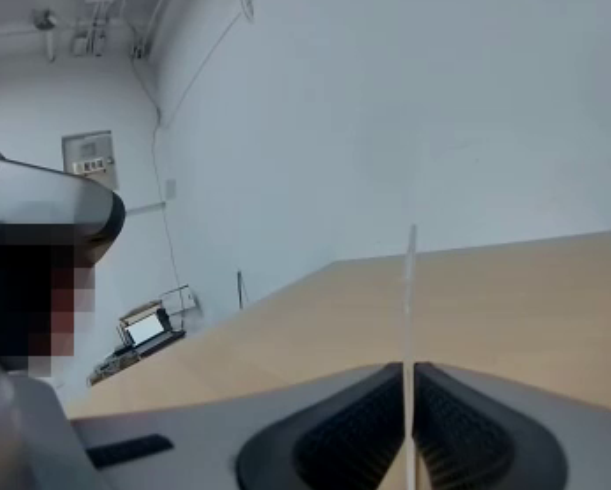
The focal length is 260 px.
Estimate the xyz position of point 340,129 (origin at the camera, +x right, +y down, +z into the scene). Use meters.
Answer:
(0.108, -0.411, 0.909)

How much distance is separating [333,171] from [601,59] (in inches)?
35.53

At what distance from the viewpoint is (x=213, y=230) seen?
75.80 inches

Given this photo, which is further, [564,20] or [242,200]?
[242,200]

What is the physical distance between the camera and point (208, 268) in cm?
222.1

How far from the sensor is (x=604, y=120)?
0.31 meters

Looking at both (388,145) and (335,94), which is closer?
(388,145)

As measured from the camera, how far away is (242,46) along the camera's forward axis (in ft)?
4.05

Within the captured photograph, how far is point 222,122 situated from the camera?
150.5 cm

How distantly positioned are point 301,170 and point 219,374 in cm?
83.0

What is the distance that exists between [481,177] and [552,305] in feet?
1.44

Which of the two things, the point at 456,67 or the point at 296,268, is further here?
the point at 296,268

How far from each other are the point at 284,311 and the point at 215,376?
0.871 ft

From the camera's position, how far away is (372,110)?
794mm

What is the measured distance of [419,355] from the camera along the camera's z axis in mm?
337

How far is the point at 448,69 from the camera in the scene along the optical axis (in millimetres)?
575

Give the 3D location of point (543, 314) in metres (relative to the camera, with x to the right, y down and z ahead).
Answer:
(0.333, 0.110, 0.275)

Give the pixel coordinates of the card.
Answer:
[411,305]
